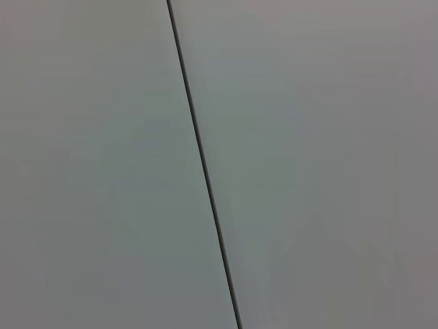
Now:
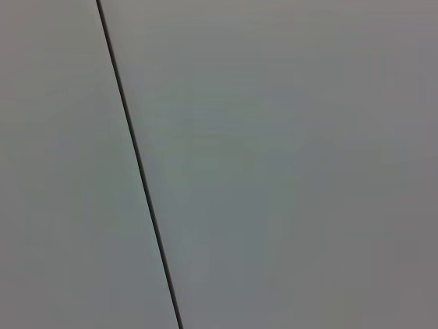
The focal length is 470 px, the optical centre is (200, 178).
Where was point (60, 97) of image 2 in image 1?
[147, 172]
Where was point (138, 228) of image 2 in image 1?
[217, 305]
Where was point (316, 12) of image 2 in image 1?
[400, 90]
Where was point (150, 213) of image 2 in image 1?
[229, 289]
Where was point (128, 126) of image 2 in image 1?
[209, 201]
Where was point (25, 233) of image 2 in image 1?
[108, 306]
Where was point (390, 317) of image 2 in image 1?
out of view
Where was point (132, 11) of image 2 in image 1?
[218, 90]
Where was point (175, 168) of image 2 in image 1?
[256, 245]
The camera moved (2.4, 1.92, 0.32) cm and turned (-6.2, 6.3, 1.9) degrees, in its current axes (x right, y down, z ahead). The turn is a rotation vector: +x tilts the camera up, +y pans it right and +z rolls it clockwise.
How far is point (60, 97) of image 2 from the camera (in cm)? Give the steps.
Match in image 1: (147, 172)
Lens distortion: small
Corrected for the turn = (147, 172) rotated by (6.2, -6.3, -1.9) degrees = (92, 123)
Shift in x = 92 - 60 = 32 px
Pixels from centre = 92 - 200 = -108 px
Depth = (focal length * move right - pixels from centre * move ahead) / shift = (470 * 2.4 - (-108) * 0.32) / 32 = (1128 - (-34.56)) / 32 = 1162.56 / 32 = 36.3 cm
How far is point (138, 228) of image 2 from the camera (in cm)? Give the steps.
Match in image 1: (217, 305)
Lens distortion: small
Corrected for the turn = (217, 305) rotated by (6.2, -6.3, -1.9) degrees = (169, 252)
Shift in x = 169 - 138 = 31 px
Pixels from centre = 169 - 200 = -31 px
Depth = (focal length * move right - pixels from centre * move ahead) / shift = (470 * 2.4 - (-31) * 0.32) / 31 = (1128 - (-9.92)) / 31 = 1137.92 / 31 = 36.7 cm
